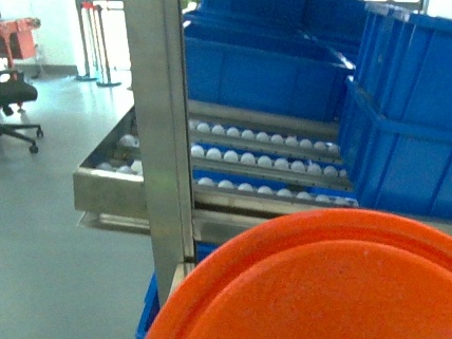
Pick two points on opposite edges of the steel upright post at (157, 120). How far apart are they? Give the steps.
True size ≈ 6.5 cm
Endpoints: (137, 123), (186, 118)
Size in pixels = √((186 - 137)² + (123 - 118)²) = 49 px
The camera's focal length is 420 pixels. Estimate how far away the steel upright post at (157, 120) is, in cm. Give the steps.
Depth = focal length · true size / size in pixels = 420 · 6.5 / 49 = 55.7 cm
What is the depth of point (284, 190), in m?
0.813
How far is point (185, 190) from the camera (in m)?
0.617
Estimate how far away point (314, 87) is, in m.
1.130
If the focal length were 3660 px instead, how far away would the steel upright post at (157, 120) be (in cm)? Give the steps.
Depth = focal length · true size / size in pixels = 3660 · 6.5 / 49 = 485.5 cm
